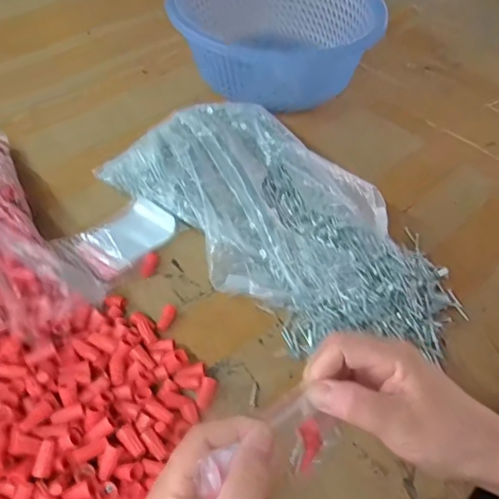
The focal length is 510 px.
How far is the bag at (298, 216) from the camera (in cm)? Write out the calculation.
Endpoints: (157, 124), (439, 361)
Physical span ~ 35.9 cm
Apparent span = sqrt((439 - 157)**2 + (361 - 124)**2) = 368 px
Depth = focal length * physical span / apparent span = 510 * 35.9 / 368 = 49.8 cm
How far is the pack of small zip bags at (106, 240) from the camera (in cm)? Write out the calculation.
Endpoints: (72, 263), (172, 215)
Physical span ~ 10.7 cm
Apparent span = sqrt((172 - 72)**2 + (263 - 215)**2) = 111 px
Depth = focal length * physical span / apparent span = 510 * 10.7 / 111 = 49.2 cm
